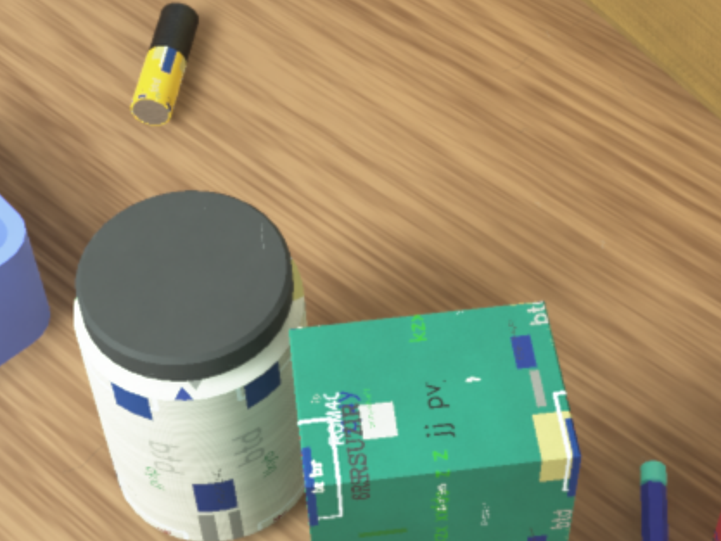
Taking depth into account, the spot at pixel [253, 242] and the jar at [194, 362] are 5.5 cm apart.
Along the optical axis, the spot at pixel [210, 512] is offset behind the spot at pixel [343, 407] by 12.3 cm.
Measured from the camera, the jar at [194, 362] is 56.6 cm away.
Of the spot at pixel [23, 358] and the spot at pixel [263, 384], the camera is closer to the spot at pixel [263, 384].
The spot at pixel [253, 242] sits 59.5 cm from the camera.
Relative to the camera, the spot at pixel [144, 429] sits at a depth of 60.1 cm.
The camera depth at the spot at pixel [260, 348] is 57.9 cm.
